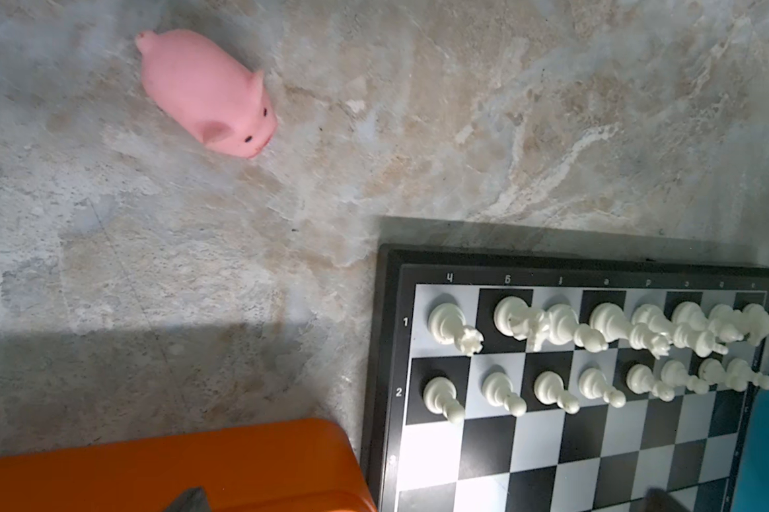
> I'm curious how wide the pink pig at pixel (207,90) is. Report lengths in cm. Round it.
3 centimetres
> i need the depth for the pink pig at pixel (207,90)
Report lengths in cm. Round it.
15 centimetres
